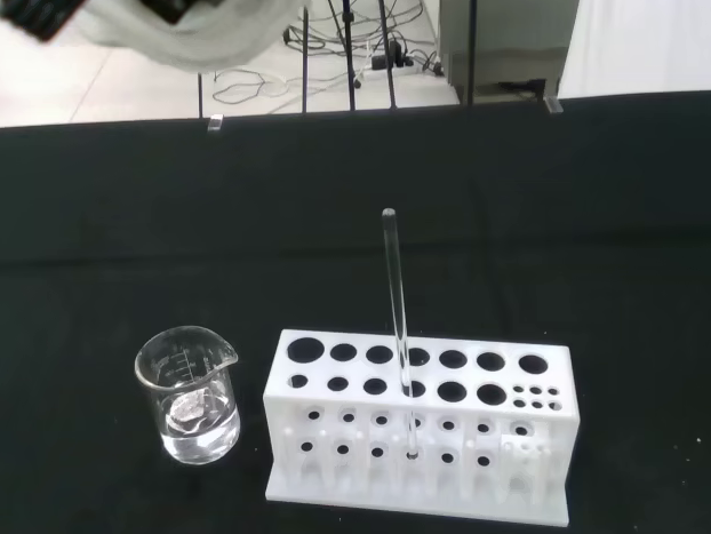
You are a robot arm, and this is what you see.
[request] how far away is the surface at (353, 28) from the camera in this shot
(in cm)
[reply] 300
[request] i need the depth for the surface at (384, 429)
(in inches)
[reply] 21
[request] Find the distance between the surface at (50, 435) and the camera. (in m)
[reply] 0.61
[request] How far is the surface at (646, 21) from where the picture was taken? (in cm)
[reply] 150
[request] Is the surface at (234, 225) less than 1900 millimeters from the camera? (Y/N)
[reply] Y.
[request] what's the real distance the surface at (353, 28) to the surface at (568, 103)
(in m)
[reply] 2.15
